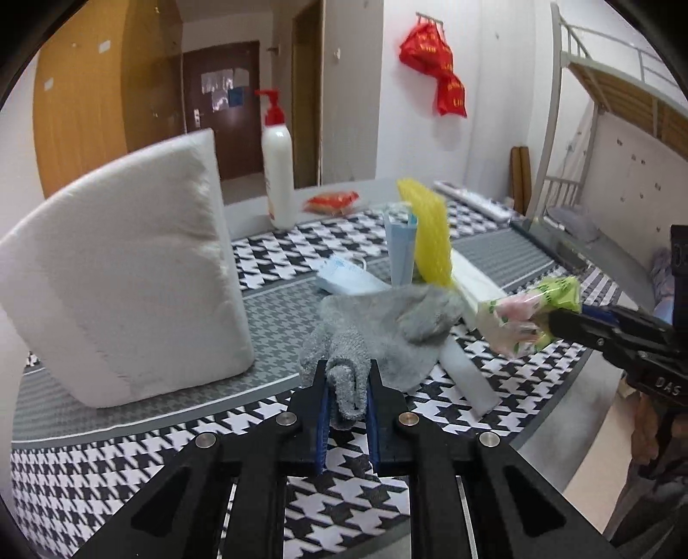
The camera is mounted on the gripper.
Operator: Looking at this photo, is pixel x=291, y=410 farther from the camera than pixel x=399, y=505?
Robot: no
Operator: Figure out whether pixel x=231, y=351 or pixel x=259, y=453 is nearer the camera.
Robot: Pixel x=259, y=453, by the look of it.
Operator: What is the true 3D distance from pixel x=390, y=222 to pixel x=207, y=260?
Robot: They're about 12.2 cm apart.
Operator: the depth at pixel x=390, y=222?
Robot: Somewhere near 17.9 cm.
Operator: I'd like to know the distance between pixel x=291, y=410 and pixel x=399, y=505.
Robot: Roughly 10.1 cm in a straight line.
